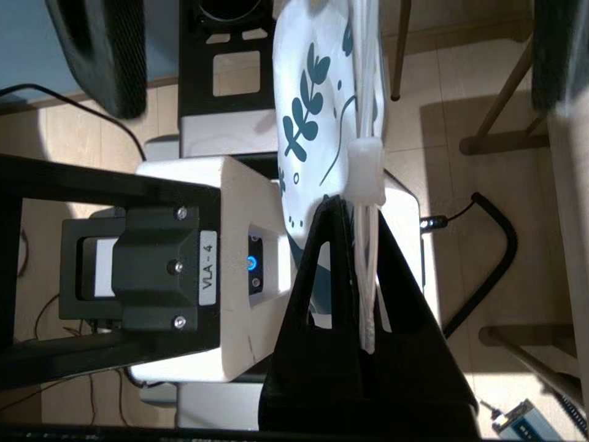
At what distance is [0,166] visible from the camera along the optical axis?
0.170 meters

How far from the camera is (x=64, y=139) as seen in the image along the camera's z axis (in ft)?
4.226

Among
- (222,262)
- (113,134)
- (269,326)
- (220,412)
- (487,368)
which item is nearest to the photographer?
(222,262)

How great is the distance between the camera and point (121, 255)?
22.7cm

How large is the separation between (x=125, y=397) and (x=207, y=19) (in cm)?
98.8

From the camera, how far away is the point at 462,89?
37.59 inches

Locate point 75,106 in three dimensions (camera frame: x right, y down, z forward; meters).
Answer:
(-0.695, -0.365, 1.282)

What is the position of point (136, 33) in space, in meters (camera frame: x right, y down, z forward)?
(-0.033, -0.039, 0.083)

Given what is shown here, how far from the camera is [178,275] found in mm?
217

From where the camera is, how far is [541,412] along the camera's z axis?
79.3 centimetres

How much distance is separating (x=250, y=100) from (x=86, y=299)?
0.306 metres

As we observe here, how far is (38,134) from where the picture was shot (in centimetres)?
132.7

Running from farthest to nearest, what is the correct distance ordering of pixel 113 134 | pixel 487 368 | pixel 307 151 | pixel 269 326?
pixel 113 134 → pixel 487 368 → pixel 269 326 → pixel 307 151

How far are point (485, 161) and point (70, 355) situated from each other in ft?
3.061

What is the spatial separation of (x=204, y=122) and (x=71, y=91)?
1004mm

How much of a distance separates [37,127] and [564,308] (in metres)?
1.592

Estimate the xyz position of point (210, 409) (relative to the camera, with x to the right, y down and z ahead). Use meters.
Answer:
(-0.095, 0.213, 0.451)

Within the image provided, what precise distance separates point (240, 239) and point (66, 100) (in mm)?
1289

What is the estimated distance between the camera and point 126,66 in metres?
0.083

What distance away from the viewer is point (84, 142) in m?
1.259

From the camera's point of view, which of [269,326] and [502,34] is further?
[502,34]

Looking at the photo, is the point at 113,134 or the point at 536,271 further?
the point at 113,134

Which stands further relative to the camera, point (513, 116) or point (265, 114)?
point (513, 116)
